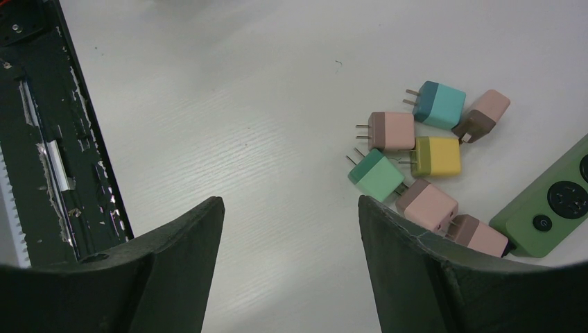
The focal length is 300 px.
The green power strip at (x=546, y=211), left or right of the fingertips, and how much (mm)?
Around 247 mm to the right.
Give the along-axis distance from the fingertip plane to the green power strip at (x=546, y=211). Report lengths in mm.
Approximately 67 mm.
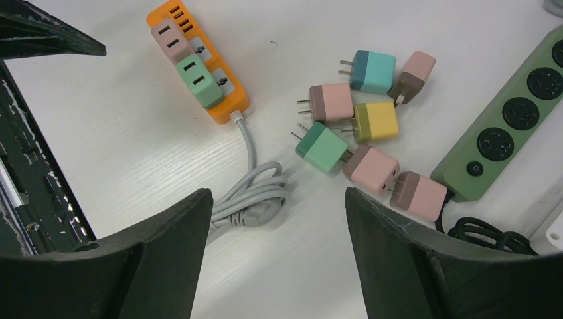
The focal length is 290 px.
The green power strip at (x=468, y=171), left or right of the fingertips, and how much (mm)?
Around 197 mm to the right.
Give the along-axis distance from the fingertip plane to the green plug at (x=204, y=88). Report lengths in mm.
Approximately 147 mm.
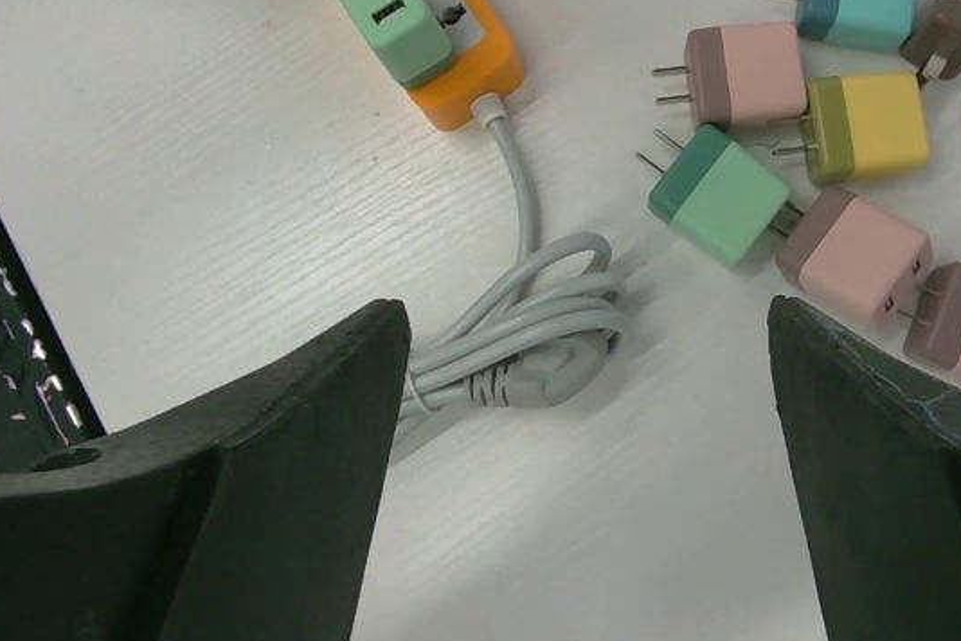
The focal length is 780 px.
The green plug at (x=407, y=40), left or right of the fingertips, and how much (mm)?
Around 65 mm to the left.
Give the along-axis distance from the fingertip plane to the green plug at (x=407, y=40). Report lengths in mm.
Approximately 147 mm.
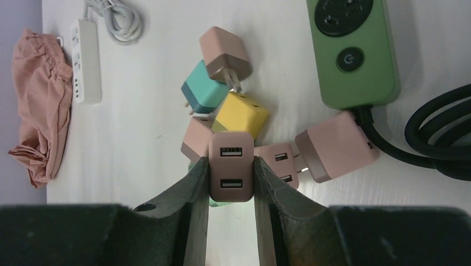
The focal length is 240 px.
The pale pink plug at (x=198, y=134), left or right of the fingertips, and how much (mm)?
Around 37 mm to the left.
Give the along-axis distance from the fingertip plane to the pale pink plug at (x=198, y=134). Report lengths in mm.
Approximately 81 mm.
